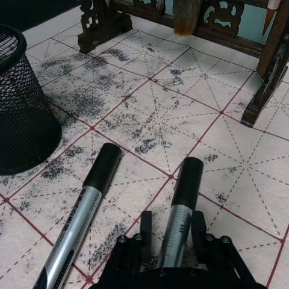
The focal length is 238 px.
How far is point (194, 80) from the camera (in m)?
0.303
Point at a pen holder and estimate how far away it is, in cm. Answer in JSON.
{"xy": [6, 108], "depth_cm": 17.5}
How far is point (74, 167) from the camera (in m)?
0.220
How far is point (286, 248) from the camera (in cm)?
17.3
